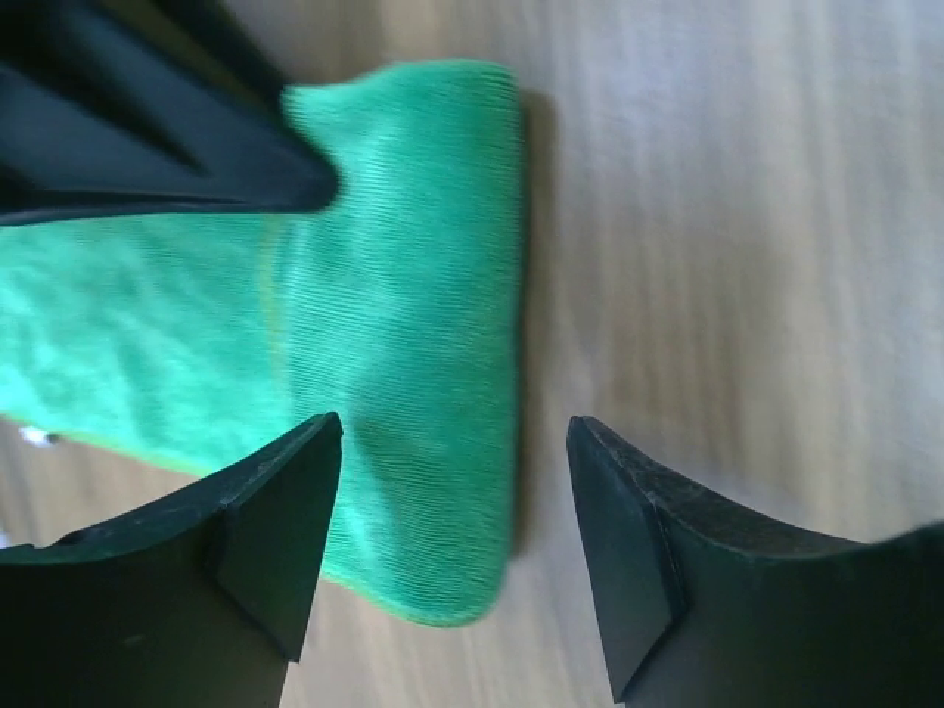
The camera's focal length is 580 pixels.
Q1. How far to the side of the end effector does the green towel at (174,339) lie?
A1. 0.115 m left.

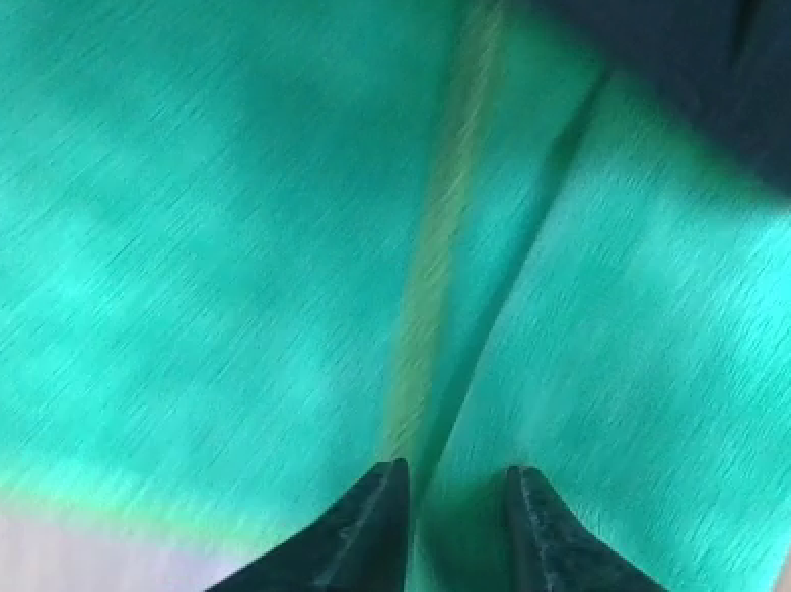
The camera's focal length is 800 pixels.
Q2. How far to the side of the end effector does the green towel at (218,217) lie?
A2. 0.047 m left.

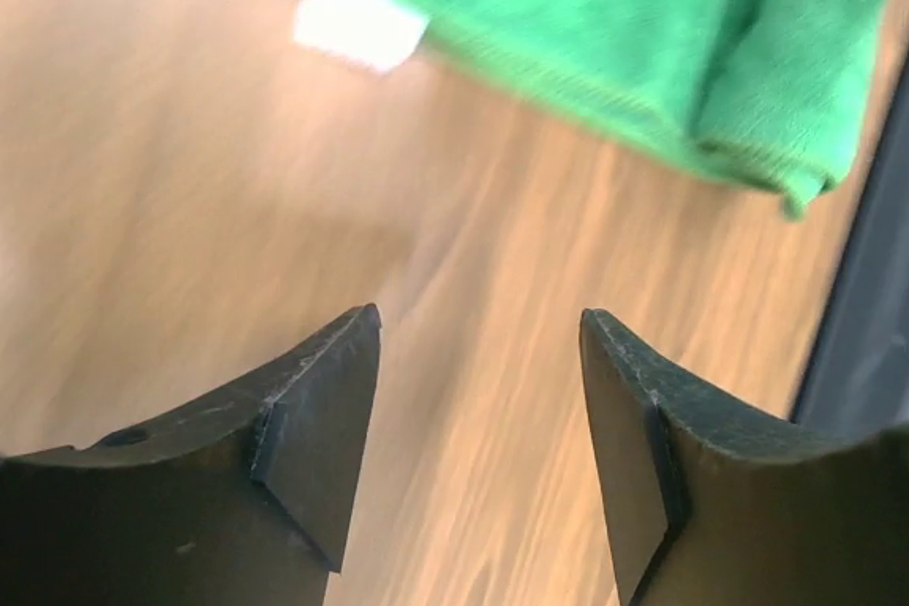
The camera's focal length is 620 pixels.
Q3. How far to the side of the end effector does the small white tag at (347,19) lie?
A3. 0.036 m left.

